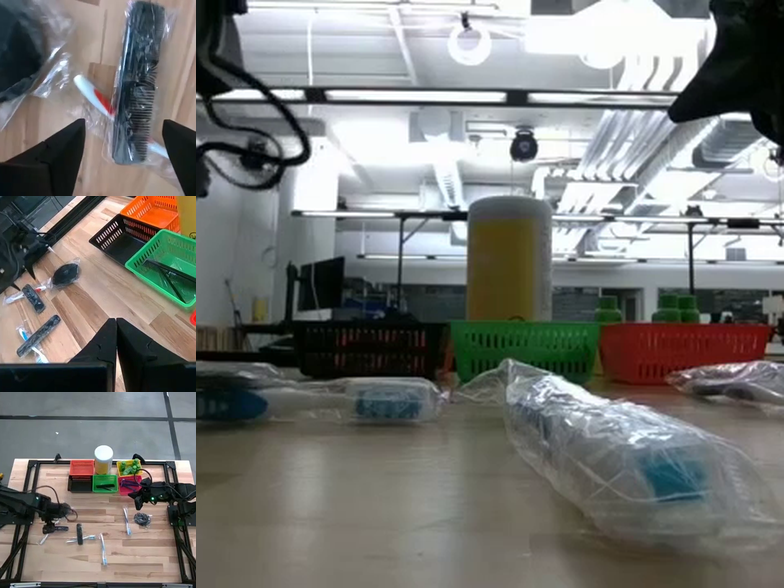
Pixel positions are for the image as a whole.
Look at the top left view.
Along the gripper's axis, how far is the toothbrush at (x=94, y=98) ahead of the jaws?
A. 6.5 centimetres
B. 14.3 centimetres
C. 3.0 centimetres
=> C
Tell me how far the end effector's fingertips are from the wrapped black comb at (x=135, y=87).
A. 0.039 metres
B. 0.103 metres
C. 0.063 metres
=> A
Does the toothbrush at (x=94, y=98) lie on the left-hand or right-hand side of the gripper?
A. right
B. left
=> B
